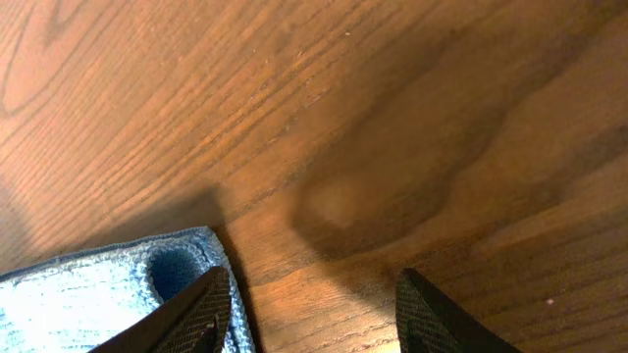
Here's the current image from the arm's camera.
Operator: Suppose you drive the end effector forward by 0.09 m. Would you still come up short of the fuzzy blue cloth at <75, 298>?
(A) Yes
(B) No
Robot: (B)
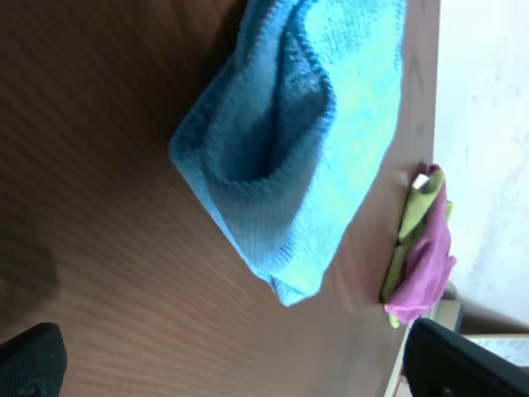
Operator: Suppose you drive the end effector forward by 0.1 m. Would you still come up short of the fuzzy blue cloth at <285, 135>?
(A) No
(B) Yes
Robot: (A)
